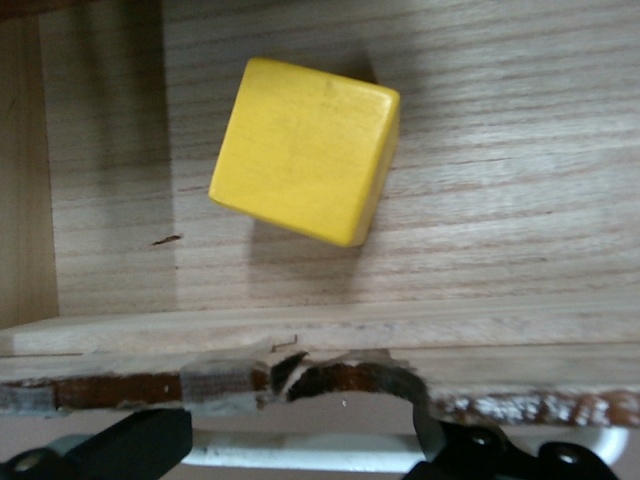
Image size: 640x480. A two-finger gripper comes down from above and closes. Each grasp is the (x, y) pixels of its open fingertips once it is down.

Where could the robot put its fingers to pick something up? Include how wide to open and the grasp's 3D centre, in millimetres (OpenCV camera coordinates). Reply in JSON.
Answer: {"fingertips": [[293, 258], [343, 69]], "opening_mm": 85, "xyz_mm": [-2, -35, 170]}

